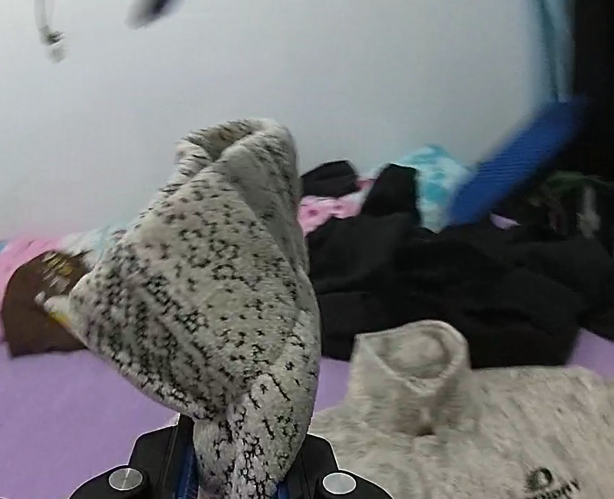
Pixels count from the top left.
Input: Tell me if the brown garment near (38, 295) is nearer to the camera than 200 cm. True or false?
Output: True.
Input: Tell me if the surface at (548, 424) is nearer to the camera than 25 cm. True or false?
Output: False.
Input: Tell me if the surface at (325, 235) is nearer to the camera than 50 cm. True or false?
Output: False.
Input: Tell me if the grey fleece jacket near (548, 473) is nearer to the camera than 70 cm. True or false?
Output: True.
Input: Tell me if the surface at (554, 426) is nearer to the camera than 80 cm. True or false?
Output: True.
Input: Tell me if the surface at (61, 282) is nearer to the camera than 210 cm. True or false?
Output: True.
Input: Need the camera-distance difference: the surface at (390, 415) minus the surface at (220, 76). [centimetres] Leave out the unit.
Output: -74.1
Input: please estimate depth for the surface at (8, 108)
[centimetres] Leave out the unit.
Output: 111.3
